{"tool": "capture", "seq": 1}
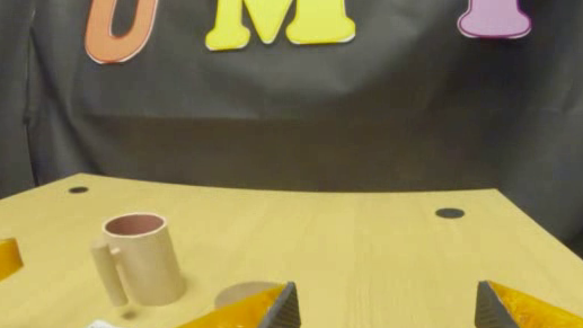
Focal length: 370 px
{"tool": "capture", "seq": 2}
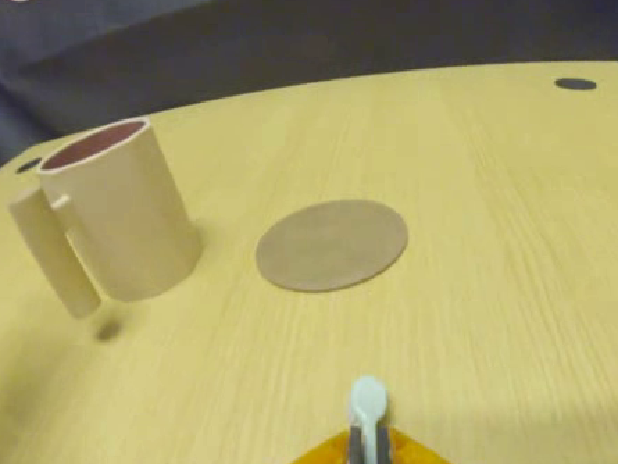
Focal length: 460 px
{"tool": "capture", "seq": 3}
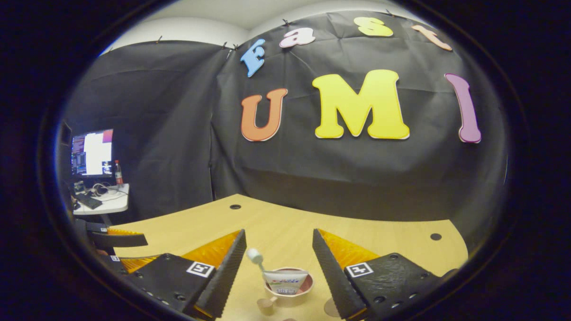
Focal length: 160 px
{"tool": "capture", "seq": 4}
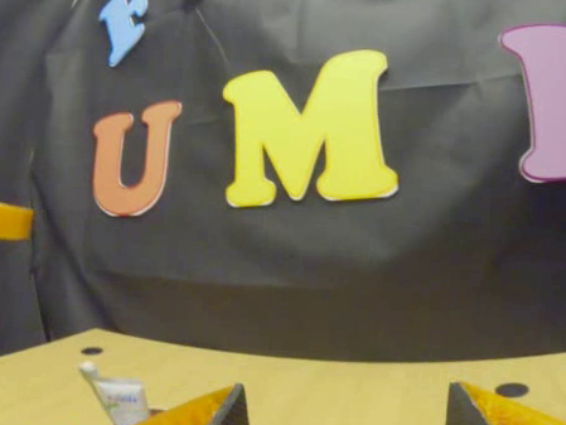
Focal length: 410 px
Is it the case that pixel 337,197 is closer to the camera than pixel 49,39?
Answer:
Yes
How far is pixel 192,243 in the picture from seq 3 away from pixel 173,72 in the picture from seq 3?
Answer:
~54 in
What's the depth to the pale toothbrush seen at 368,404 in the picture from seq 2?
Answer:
~6 in
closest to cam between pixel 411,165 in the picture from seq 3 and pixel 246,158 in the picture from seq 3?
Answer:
Pixel 411,165 in the picture from seq 3
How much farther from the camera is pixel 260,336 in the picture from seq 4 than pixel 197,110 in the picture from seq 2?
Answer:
5 in
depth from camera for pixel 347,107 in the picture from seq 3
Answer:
~20 in
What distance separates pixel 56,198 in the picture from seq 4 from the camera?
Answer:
~46 in
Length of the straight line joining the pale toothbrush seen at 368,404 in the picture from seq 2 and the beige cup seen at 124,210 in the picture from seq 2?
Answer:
~7 in
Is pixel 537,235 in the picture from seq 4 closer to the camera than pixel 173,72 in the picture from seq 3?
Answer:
Yes
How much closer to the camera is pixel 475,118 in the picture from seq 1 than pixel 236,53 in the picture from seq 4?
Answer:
9 in
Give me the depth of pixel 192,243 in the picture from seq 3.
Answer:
~14 in
